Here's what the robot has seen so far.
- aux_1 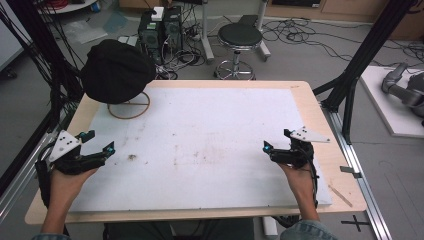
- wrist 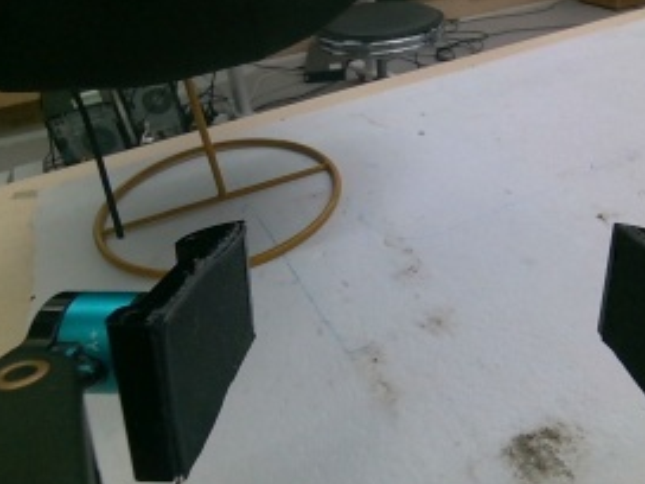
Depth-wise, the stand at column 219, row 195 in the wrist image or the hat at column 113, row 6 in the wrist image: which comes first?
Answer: hat
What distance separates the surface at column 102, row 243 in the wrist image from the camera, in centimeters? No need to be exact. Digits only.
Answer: 33
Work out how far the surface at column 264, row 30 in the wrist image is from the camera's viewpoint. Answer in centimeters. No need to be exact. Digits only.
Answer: 19
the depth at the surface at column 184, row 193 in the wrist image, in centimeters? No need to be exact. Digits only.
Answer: 37
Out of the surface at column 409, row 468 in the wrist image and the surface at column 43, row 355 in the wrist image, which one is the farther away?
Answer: surface at column 409, row 468 in the wrist image
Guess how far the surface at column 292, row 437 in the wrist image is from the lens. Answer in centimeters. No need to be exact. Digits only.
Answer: 21
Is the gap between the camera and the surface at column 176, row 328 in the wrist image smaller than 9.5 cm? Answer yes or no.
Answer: Yes.
